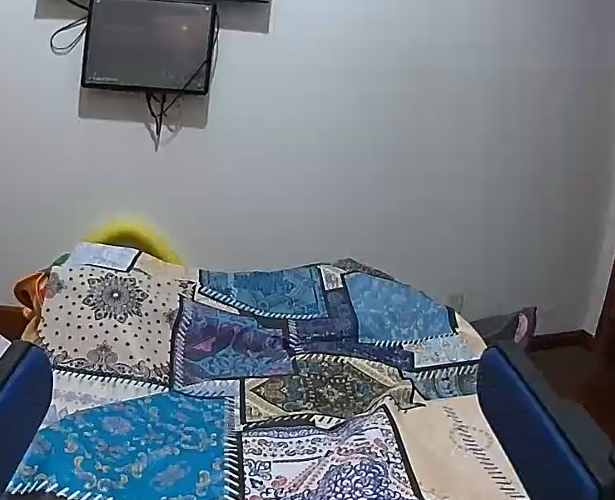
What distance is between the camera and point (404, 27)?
5.462ft

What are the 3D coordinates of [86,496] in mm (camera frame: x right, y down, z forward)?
(-188, 223, 386)

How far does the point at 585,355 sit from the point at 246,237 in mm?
1731

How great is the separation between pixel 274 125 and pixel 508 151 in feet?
3.117

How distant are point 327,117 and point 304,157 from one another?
0.516 feet

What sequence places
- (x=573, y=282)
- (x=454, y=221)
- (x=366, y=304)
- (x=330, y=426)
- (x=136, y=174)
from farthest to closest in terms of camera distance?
(x=573, y=282) → (x=454, y=221) → (x=136, y=174) → (x=366, y=304) → (x=330, y=426)

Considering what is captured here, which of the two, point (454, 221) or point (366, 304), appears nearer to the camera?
point (366, 304)

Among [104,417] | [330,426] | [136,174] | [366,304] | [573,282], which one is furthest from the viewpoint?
[573,282]

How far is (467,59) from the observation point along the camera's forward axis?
5.775ft

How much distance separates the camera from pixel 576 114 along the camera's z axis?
1.958 meters

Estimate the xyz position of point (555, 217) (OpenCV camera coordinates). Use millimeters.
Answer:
(1093, -123, 2061)

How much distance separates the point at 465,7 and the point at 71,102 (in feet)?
4.740

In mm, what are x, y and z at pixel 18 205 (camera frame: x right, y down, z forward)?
(-950, -132, 1495)

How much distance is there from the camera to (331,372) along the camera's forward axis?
0.728m

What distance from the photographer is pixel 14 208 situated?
4.899 feet

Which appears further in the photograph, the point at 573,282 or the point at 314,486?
the point at 573,282

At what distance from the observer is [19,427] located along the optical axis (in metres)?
0.089

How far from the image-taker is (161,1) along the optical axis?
1.378m

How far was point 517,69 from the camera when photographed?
182.7cm

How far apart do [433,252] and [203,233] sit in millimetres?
871

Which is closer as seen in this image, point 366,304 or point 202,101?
point 366,304

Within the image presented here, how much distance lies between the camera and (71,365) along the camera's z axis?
0.696m

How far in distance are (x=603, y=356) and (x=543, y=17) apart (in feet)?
5.123
